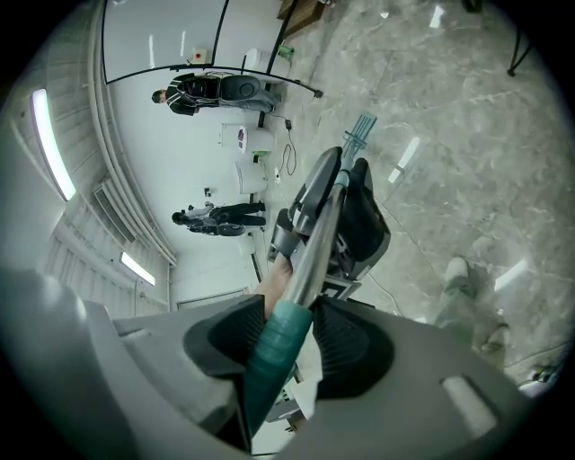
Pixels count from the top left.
Query: Which lies at the greater depth: the spot at <287, 235> or the spot at <187, 233>?
Result: Farther: the spot at <187, 233>
Query: Tell me if the spot at <171, 255> is farther away than the spot at <372, 220>. Answer yes or no.
Result: Yes
Query: From the camera, how far is the spot at <171, 183> (m)?
Result: 2.05 m.
Query: Order the spot at <266, 203> and the spot at <279, 178> by distance to the camera: which is closest?
Result: The spot at <279, 178>, it seems.
